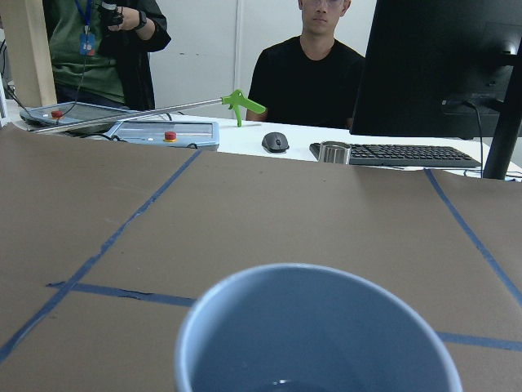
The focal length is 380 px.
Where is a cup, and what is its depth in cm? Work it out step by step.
Location: (332, 151)
Edges: (320, 150), (349, 153)
Size in pixels = sqrt((349 - 320)^2 + (153 - 150)^2) = 29 px
Physical size: about 5.4 cm
Depth = focal length * physical size / size in pixels = 380 * 5.4 / 29 = 70.8 cm
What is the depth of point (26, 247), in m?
0.371
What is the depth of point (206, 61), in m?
2.509
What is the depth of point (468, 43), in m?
0.672
